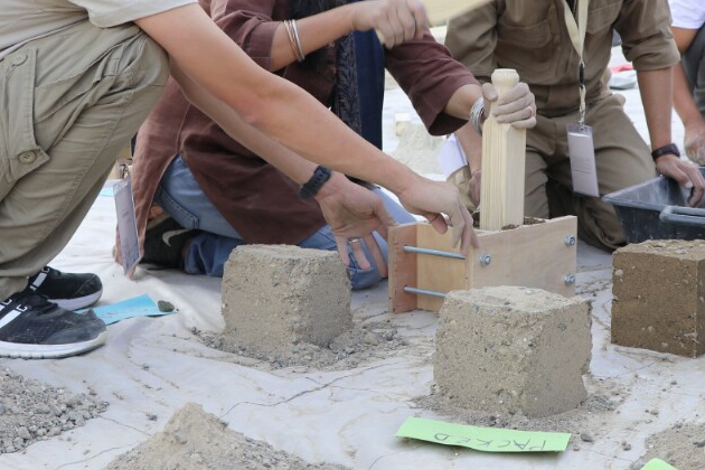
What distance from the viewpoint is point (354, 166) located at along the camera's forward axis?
2.74 meters

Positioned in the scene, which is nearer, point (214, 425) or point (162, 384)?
point (214, 425)

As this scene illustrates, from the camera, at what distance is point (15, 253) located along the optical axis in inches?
118

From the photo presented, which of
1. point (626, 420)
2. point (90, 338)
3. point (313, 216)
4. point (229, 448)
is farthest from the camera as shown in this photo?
point (313, 216)

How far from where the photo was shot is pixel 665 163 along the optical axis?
407 cm

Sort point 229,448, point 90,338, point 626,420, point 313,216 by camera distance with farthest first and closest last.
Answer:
1. point 313,216
2. point 90,338
3. point 626,420
4. point 229,448

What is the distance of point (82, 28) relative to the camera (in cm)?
274

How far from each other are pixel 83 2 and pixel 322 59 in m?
1.08

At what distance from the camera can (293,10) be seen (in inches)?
138

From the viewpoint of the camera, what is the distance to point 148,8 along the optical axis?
2.58m

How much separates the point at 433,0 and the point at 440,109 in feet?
1.32

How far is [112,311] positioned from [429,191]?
1.10m

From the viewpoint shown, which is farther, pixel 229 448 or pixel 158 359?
pixel 158 359

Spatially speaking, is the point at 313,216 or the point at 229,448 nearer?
the point at 229,448

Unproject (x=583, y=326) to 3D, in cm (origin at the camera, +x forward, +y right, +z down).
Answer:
(265, 51, 20)

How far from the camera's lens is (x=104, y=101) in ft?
9.07

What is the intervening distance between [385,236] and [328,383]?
935 mm

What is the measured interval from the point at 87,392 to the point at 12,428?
28 cm

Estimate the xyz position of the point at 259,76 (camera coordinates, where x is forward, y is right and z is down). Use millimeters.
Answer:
(2620, -202, -344)

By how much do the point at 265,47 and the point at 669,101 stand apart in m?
1.70

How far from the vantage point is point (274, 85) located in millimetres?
2632

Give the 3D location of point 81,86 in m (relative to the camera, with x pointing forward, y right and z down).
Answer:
(2.73, -0.60, -0.33)

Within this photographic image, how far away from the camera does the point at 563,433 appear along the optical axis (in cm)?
247
